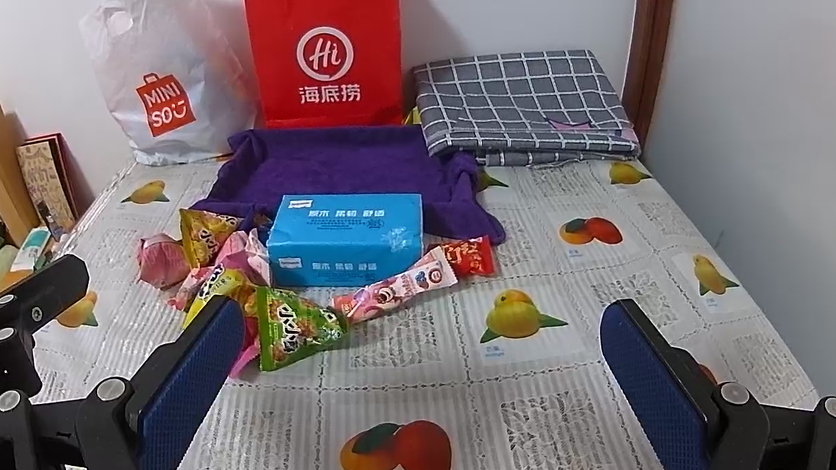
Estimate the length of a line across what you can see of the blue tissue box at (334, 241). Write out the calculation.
Real size ~ 15.1 cm
Opposite edges: (268, 241), (421, 241)
Apparent size = 421 - 268 = 153 px
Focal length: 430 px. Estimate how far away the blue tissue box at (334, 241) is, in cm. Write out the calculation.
Depth = focal length * real size / apparent size = 430 * 15.1 / 153 = 42.4 cm
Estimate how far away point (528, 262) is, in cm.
45.0
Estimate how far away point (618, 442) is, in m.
0.266
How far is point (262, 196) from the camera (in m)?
0.552
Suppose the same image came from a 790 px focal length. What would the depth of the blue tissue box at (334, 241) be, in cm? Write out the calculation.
Depth = focal length * real size / apparent size = 790 * 15.1 / 153 = 78.0 cm
